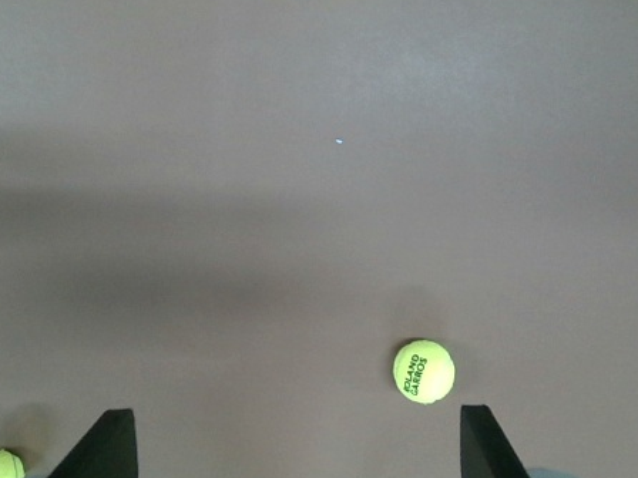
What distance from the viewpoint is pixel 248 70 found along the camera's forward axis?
1.949 ft

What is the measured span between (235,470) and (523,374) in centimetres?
37.0

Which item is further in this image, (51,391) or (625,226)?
(51,391)

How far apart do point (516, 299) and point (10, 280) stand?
1.933ft

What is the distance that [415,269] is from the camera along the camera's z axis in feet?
2.088

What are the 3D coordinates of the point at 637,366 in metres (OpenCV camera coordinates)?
(0.384, 0.154, 0.656)

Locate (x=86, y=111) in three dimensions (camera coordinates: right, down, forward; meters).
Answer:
(-0.257, -0.141, 0.607)

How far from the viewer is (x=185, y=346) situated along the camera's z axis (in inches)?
26.05

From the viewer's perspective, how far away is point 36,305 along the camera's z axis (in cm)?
65.5

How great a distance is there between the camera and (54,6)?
58.5 cm

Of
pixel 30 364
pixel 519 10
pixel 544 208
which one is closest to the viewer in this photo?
pixel 519 10

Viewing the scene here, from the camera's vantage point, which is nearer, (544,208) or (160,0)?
(160,0)

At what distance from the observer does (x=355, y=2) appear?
1.893 ft

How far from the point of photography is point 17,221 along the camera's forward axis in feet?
2.081

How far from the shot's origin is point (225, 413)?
0.678 metres

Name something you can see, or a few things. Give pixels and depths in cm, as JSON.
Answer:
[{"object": "tennis ball", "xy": [423, 372], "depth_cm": 60.2}]

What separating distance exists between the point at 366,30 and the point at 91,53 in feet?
0.982

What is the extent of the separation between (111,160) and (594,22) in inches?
21.72
